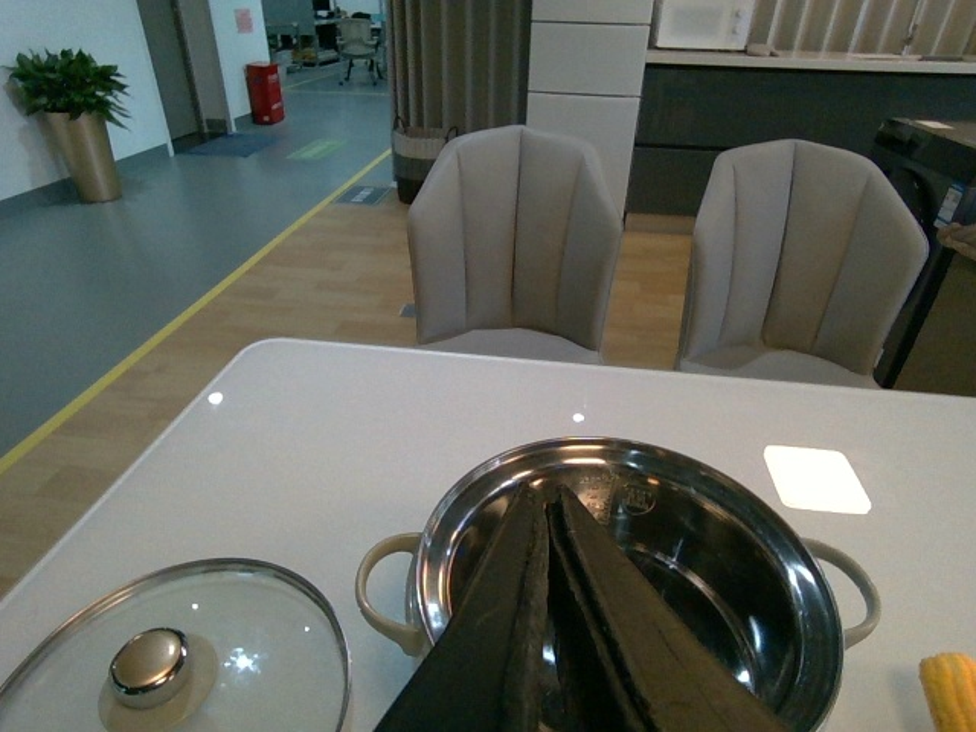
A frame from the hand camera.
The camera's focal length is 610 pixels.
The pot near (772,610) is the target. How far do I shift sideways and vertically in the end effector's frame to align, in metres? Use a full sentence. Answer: Aligning the claw with the pot near (772,610) in the gripper's frame takes 0.169 metres right and 0.244 metres down.
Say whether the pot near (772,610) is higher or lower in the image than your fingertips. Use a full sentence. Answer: The pot near (772,610) is lower in the image.
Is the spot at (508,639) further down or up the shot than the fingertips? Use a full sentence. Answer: The spot at (508,639) is further down in the shot.
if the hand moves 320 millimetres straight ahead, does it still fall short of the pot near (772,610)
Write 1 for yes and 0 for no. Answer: 0
